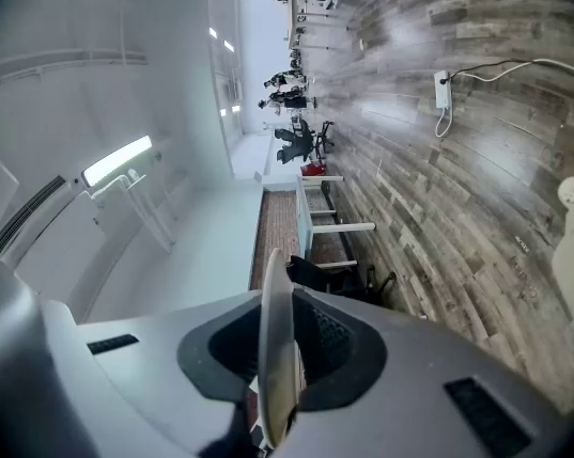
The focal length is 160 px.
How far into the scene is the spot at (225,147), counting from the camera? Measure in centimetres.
302.9 cm

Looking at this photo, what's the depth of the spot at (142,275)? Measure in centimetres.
197.4 cm

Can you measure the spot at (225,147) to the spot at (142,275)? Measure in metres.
2.832 m

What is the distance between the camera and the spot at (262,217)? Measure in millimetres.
3040 mm

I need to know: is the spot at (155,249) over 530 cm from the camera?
No

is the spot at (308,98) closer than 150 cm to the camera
No

